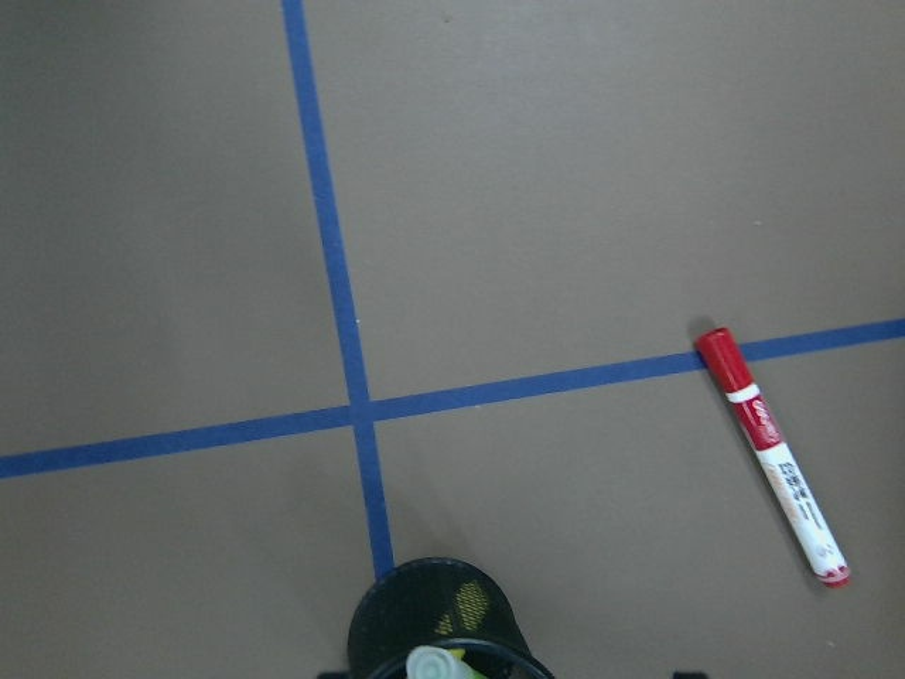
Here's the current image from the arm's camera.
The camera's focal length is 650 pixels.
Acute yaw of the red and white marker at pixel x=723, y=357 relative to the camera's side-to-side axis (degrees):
62°
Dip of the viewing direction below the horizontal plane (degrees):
83°
